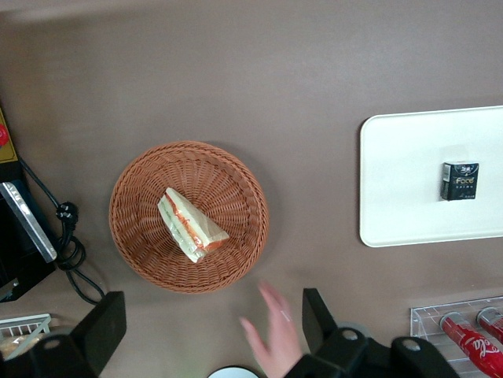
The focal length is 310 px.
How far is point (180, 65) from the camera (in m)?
0.548
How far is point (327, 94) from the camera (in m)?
0.564
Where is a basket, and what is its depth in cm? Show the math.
Location: (142, 235)
Endpoints: (113, 236), (265, 198)
Size in the image = √((265 − 113)² + (236 − 198)²) = 157 px
Physical size ≈ 29.4 cm
Distance from the camera = focal length × physical size / size in the image = 310 × 29.4 / 157 = 58.1 cm
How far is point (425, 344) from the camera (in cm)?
9.9
